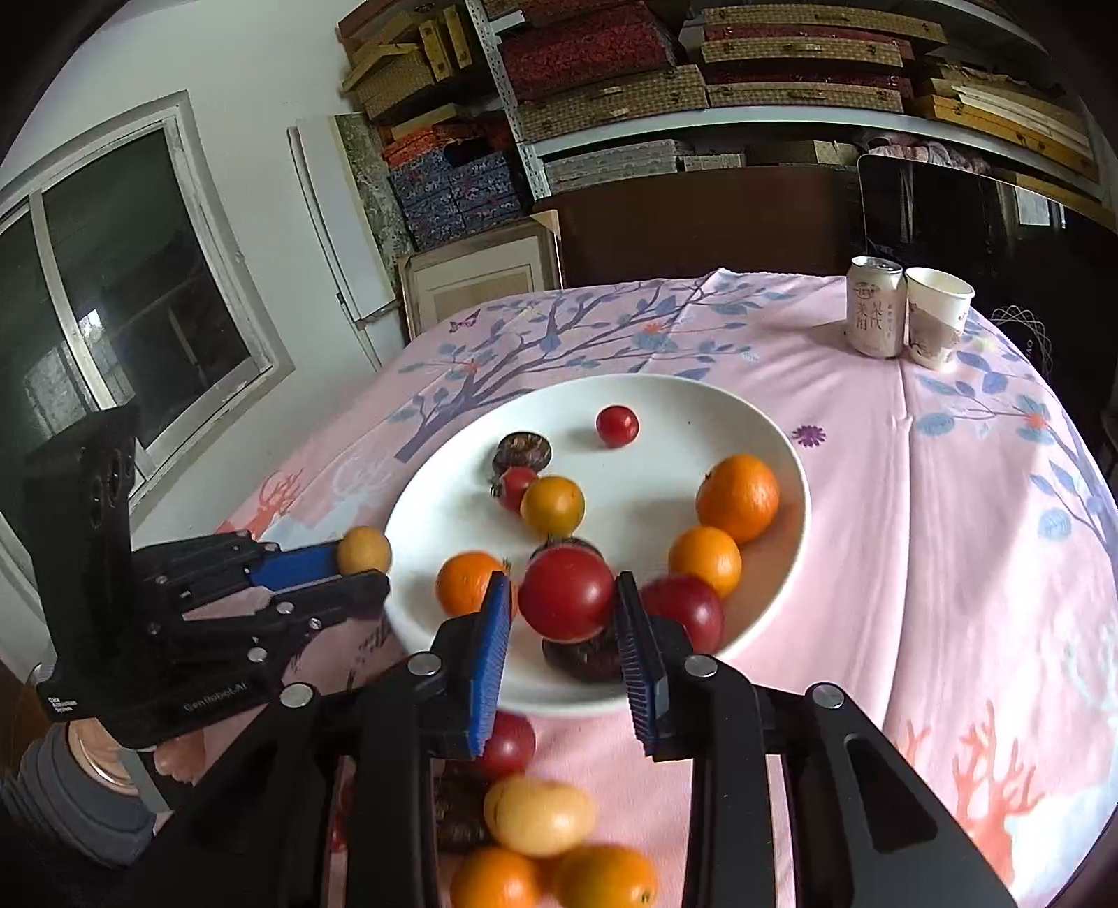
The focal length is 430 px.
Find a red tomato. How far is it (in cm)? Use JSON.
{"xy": [568, 584], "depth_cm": 11.3}
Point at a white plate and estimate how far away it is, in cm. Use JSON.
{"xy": [638, 489], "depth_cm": 27.6}
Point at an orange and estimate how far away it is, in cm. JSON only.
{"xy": [739, 493], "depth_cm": 19.7}
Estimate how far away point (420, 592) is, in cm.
24.0
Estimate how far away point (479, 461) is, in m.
0.329
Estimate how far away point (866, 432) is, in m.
0.260
